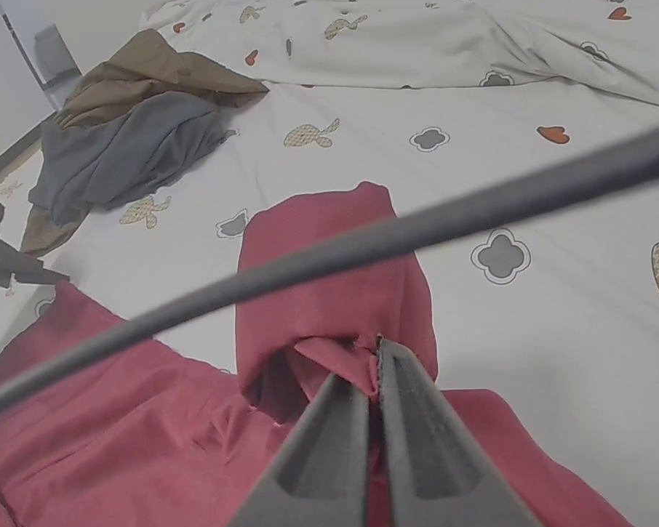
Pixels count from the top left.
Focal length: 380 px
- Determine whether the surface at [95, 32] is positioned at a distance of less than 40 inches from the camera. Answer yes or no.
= no
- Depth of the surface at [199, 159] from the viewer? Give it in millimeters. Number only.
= 559
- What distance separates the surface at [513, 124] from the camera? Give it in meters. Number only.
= 0.380
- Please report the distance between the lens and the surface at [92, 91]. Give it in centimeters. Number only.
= 53.6
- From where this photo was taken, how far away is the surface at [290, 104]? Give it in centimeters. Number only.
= 59.3
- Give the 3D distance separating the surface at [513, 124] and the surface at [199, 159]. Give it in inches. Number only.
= 17.8
